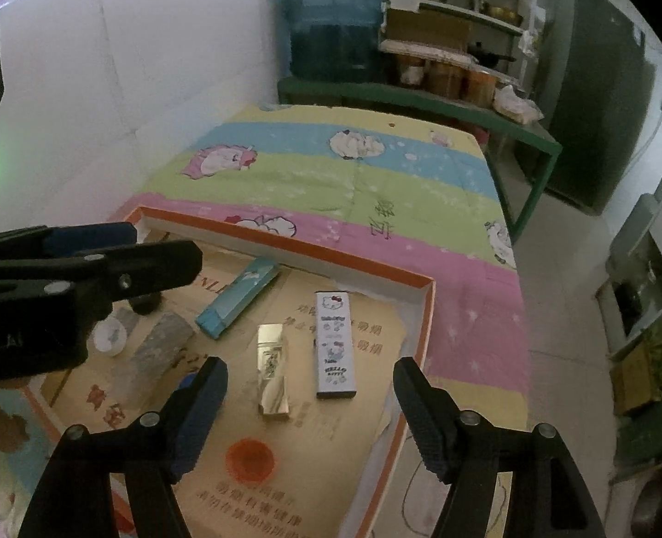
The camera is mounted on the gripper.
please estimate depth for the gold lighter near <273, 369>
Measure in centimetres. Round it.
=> 16 centimetres.
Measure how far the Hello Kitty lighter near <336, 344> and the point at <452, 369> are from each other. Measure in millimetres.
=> 89 millimetres.
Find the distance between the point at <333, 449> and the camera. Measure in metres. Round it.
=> 0.15 metres.
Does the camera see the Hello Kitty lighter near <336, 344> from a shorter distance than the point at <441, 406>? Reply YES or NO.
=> NO.
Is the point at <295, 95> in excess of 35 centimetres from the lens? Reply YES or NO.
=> YES.
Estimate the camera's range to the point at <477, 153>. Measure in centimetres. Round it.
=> 42 centimetres.
